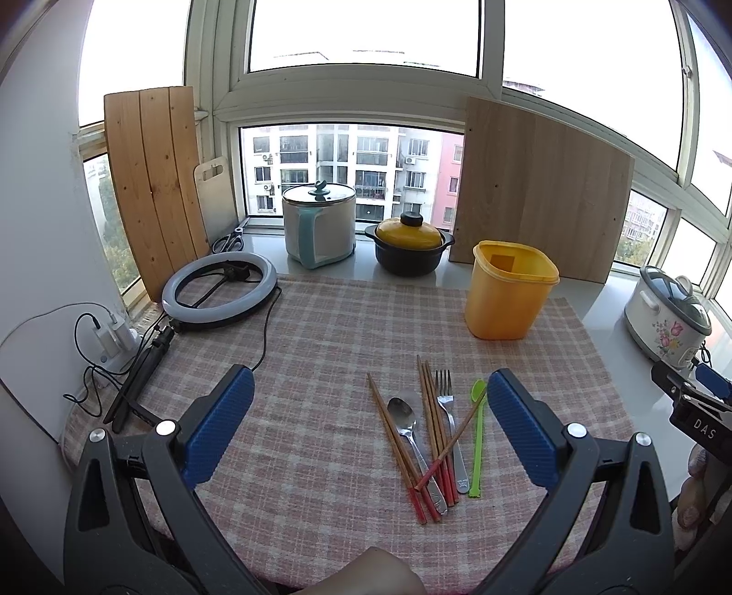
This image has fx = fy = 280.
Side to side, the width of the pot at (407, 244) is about 6.3in.
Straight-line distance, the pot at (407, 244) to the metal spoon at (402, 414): 13.8in.
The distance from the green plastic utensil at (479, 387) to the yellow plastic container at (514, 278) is 6.5in.
